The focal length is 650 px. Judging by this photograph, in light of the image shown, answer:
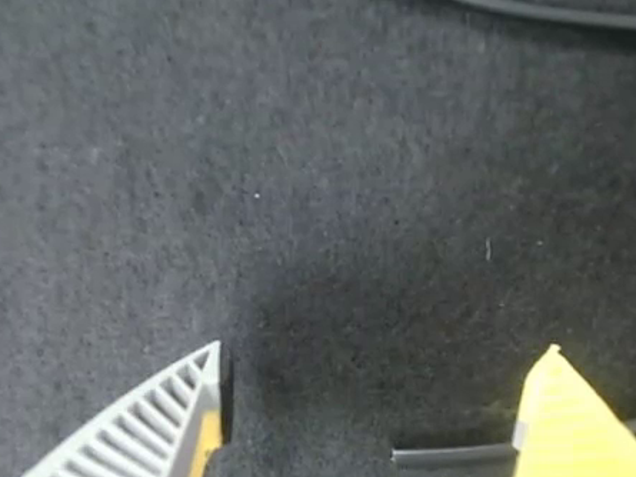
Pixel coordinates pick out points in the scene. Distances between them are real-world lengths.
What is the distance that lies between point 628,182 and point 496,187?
2.4cm

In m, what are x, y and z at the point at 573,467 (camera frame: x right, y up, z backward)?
(0.035, -0.032, -0.093)

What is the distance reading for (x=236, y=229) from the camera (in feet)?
0.426

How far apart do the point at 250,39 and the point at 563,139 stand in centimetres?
6.3

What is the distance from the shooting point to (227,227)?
0.426 feet

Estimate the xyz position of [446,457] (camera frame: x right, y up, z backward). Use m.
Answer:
(0.026, -0.045, -0.136)

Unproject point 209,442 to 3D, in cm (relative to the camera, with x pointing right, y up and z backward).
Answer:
(-1.8, -3.4, -10.6)

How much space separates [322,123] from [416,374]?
0.177 ft

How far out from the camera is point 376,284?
132 millimetres

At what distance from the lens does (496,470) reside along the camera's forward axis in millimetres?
136

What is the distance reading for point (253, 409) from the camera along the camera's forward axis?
134mm

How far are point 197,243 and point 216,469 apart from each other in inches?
1.91

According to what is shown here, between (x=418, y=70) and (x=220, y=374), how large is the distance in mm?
68

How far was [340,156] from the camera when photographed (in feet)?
0.422

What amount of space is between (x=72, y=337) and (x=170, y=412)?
0.136ft

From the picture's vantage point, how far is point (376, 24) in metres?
0.126

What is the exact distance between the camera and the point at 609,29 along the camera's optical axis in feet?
0.418

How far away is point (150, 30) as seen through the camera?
4.93 inches
